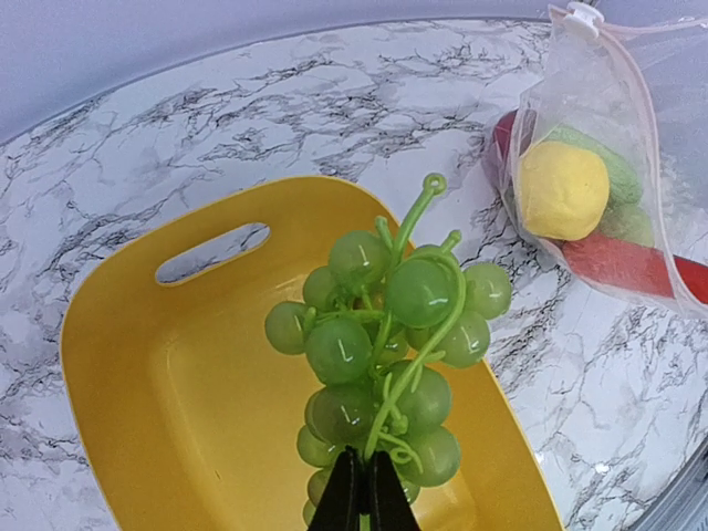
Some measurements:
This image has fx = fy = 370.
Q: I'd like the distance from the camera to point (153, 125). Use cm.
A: 34.0 centimetres
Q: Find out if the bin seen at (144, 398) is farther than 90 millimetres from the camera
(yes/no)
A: yes
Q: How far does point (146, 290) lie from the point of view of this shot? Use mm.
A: 214 millimetres
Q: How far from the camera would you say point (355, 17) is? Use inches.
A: 17.3 inches
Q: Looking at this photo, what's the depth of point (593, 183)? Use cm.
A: 22.6 centimetres
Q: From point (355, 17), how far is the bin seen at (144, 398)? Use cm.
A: 51.8 centimetres
